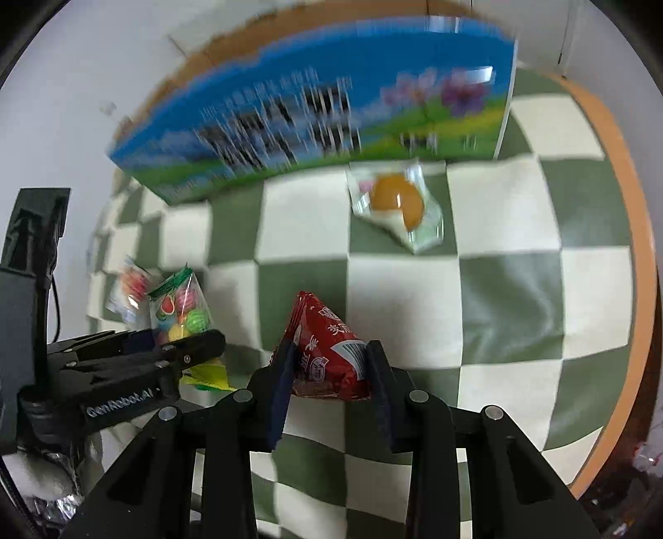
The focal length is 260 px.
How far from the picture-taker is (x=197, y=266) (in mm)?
244

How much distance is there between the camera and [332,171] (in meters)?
0.199

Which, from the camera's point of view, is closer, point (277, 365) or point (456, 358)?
point (277, 365)

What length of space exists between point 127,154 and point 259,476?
1.110 ft

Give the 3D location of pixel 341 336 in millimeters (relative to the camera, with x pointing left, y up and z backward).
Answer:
(-5, -25, -112)

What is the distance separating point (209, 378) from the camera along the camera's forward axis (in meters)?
0.164

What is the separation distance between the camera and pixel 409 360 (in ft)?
0.509

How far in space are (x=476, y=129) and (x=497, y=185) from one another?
4.3cm

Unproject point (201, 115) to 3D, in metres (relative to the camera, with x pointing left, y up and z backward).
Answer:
(0.091, 0.117, -0.137)

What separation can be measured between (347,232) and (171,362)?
143mm

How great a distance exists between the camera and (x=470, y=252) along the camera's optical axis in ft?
0.502

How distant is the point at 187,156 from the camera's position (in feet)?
0.588

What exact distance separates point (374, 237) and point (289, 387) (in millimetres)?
121

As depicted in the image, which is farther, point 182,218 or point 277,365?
point 182,218

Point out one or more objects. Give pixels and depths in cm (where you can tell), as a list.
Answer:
- red snack packet (327, 352): 10.5 cm
- black stand (29, 257)
- orange jelly (396, 203): 16.3 cm

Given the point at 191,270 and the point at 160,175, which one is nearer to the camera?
the point at 191,270

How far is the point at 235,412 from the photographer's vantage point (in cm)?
6.6

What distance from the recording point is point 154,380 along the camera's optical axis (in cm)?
8.8
